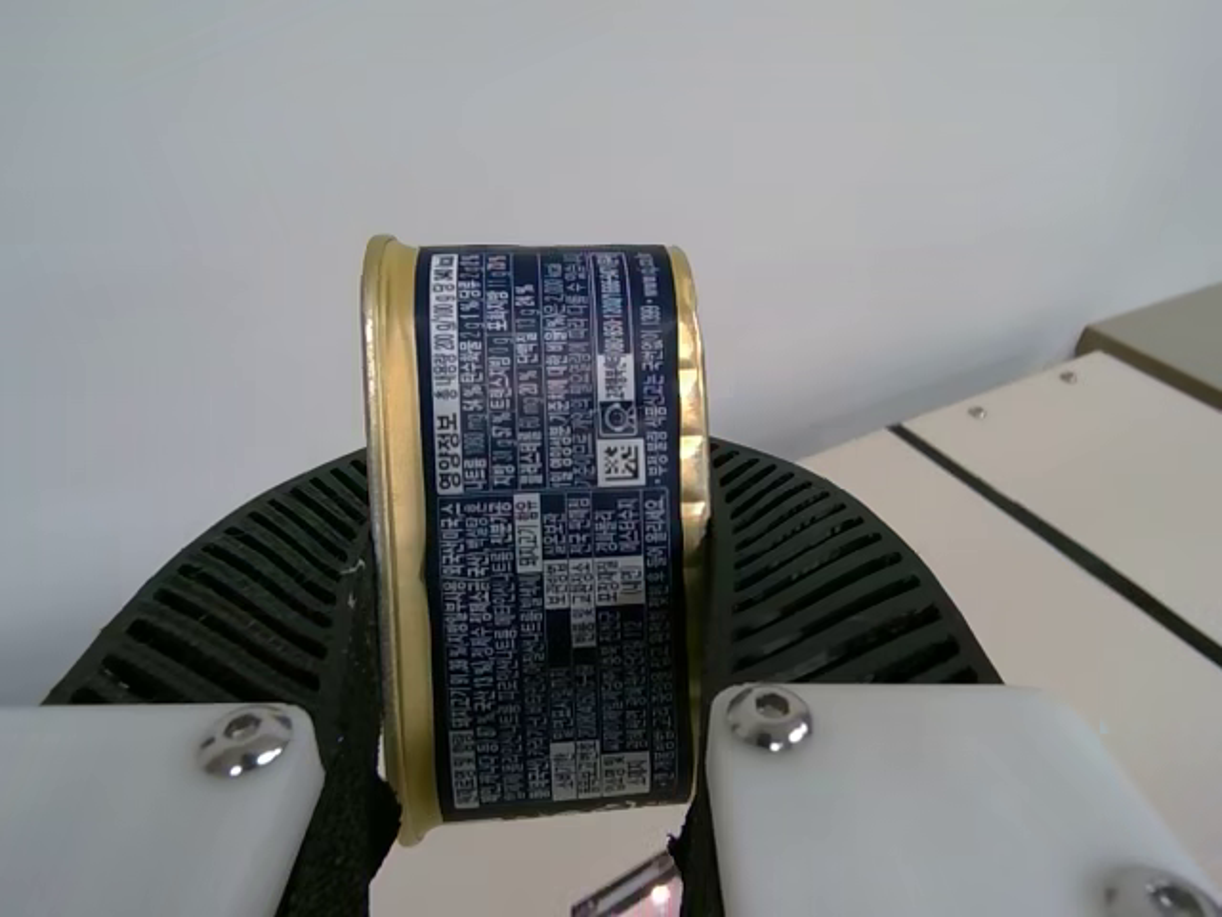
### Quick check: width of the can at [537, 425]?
4.6 cm

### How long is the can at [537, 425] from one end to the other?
8.0 cm

